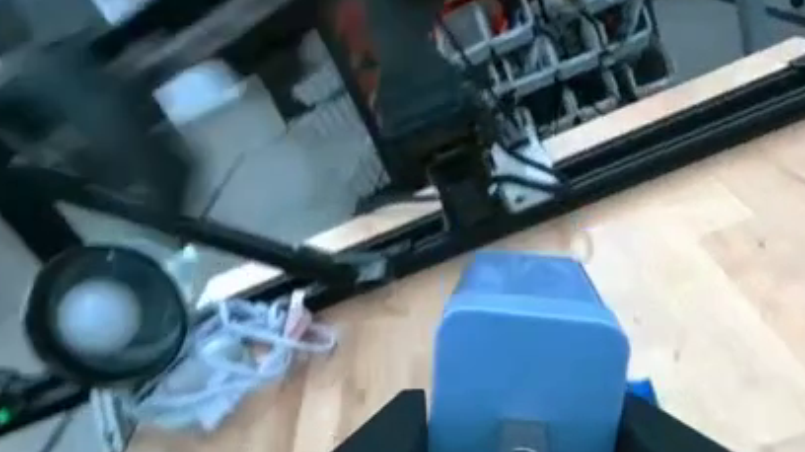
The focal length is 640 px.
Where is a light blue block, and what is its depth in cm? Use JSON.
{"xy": [527, 439], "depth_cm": 8.9}
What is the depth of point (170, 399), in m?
0.522
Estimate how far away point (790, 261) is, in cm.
41.3
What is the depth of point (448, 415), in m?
0.091
